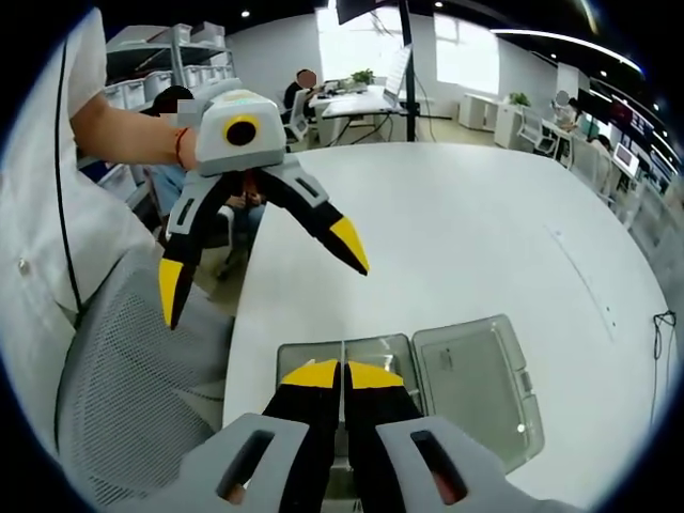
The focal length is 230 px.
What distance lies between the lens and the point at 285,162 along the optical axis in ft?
0.627

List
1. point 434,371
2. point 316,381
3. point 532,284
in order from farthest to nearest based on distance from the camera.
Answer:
1. point 532,284
2. point 434,371
3. point 316,381

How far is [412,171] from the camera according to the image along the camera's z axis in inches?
19.20

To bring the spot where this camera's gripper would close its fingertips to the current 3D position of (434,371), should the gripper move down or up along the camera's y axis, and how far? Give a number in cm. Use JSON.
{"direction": "down", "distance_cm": 3.6}

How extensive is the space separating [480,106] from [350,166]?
441.5 cm

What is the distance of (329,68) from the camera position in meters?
3.057

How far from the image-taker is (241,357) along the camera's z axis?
0.741 feet

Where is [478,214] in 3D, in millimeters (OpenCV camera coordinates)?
(252, -88, 361)

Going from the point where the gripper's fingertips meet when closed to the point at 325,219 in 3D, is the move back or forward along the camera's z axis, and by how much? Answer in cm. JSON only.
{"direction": "forward", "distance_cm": 5.6}

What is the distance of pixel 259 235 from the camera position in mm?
374

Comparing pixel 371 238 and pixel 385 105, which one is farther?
pixel 385 105

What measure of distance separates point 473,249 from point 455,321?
0.435 feet

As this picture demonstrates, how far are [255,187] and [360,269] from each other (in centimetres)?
12.9

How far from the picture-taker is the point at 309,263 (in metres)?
0.317

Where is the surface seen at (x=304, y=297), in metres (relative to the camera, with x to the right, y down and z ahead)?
(-0.048, 0.045, 0.277)

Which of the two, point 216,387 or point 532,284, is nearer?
point 216,387

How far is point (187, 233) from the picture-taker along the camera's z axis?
0.451 feet

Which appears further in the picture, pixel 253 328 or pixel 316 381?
pixel 253 328

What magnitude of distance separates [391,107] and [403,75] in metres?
0.125

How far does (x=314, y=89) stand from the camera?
253.0 centimetres

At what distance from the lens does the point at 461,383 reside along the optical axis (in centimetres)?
16.3

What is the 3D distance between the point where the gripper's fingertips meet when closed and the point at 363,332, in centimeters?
11.5

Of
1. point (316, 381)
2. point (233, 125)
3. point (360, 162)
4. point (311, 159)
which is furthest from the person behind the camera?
point (311, 159)

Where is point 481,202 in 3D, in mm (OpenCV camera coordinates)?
(281, -120, 386)

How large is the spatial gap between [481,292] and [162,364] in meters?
0.387

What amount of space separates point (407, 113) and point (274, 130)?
750 mm

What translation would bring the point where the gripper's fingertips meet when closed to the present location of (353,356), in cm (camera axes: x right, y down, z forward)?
(0.5, 2.4, 6.6)
